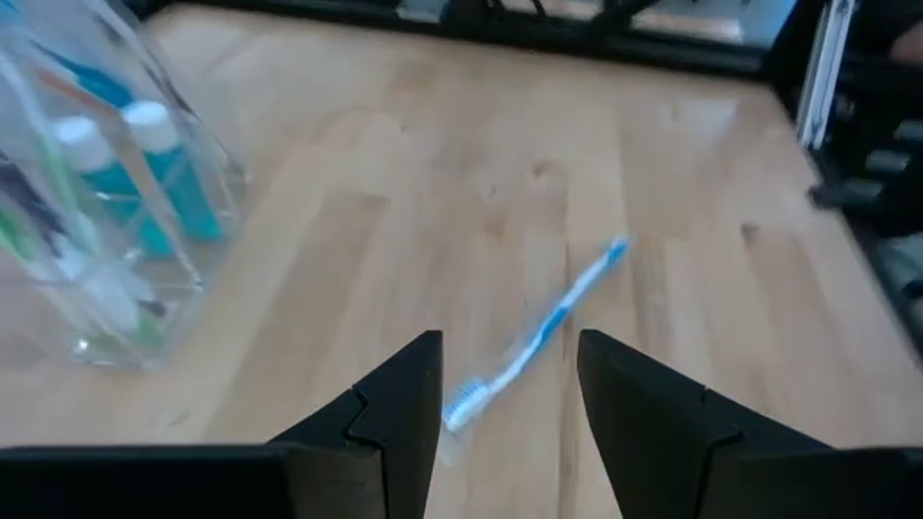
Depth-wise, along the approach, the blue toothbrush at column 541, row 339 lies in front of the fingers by 155 millimeters.
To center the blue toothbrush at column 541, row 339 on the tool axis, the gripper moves 36 millimeters right and 84 millimeters down.
